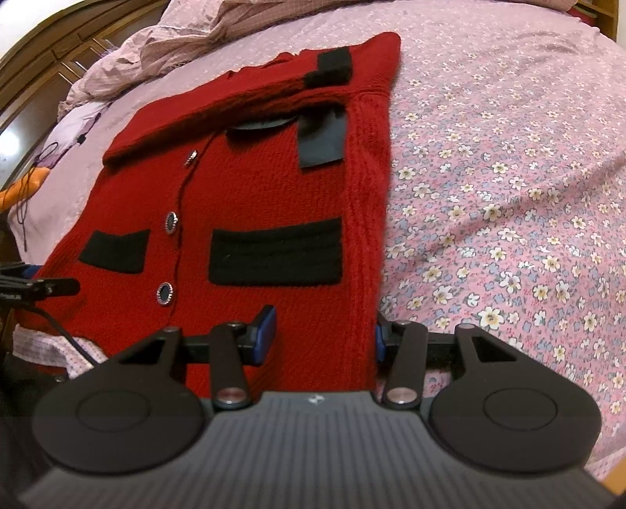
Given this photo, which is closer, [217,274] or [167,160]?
[217,274]

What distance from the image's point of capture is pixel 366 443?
0.043 meters

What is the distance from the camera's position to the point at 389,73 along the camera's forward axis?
0.835 feet

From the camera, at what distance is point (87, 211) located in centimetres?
31.4

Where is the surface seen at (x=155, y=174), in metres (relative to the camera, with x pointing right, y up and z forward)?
(-0.188, 0.079, 0.295)

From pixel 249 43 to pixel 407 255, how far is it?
2.159 ft

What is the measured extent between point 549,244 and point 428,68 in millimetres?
244

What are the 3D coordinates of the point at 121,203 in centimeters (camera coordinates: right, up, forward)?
(-23.9, 4.7, 29.6)

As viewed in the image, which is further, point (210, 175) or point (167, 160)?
point (167, 160)

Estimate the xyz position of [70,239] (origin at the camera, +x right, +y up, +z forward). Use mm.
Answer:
(-335, 4, 289)

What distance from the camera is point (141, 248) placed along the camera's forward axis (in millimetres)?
261

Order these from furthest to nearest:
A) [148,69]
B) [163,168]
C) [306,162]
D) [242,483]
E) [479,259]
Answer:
[148,69] → [163,168] → [306,162] → [479,259] → [242,483]

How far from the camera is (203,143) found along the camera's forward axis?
285 millimetres

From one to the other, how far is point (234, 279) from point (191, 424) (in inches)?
6.56

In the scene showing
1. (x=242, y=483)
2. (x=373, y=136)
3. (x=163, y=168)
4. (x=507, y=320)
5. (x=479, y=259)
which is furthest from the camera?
(x=163, y=168)

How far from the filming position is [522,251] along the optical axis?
5.14 inches

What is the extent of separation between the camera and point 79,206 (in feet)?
1.146

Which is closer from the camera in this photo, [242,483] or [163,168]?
[242,483]

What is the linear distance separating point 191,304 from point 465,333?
205 millimetres

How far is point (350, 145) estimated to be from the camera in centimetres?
19.6

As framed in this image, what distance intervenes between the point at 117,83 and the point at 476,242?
3.780 feet

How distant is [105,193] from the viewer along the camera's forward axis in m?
0.317

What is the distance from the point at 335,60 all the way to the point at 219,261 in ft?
0.800
